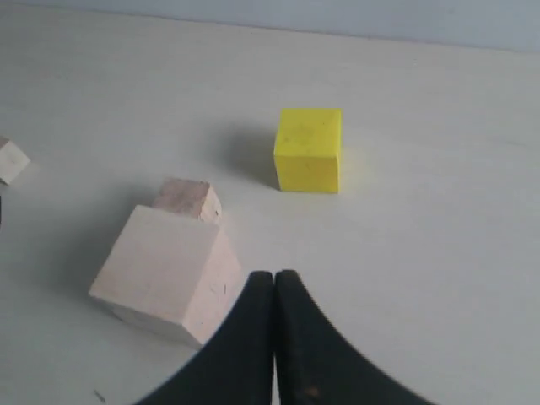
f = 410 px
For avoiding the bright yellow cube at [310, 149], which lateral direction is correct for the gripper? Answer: Left
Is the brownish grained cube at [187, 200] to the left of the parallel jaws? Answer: Yes
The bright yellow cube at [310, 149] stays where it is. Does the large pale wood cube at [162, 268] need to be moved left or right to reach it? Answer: Right
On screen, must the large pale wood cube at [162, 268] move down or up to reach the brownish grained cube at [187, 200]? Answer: Up
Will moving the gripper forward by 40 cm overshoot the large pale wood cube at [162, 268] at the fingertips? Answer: Yes
